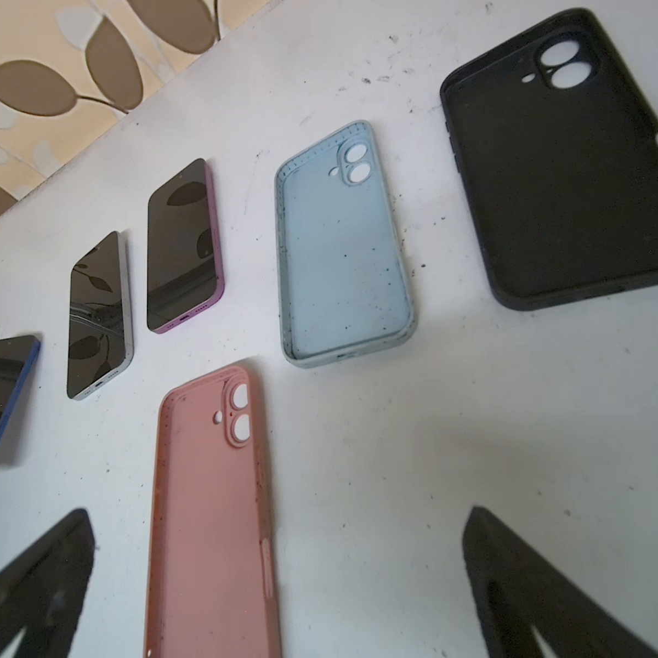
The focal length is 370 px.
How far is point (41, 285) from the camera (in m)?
0.432
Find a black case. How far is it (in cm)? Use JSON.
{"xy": [592, 222], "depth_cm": 15.7}
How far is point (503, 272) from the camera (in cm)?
16.9
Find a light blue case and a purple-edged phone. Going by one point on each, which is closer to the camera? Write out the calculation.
Light blue case: pixel (347, 313), depth ≈ 20.4 cm
Purple-edged phone: pixel (186, 282), depth ≈ 28.0 cm
Depths: 20.4 < 28.0
Closer to the camera: light blue case
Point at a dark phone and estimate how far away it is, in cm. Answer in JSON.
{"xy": [98, 307], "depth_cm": 32.9}
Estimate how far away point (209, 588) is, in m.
0.187
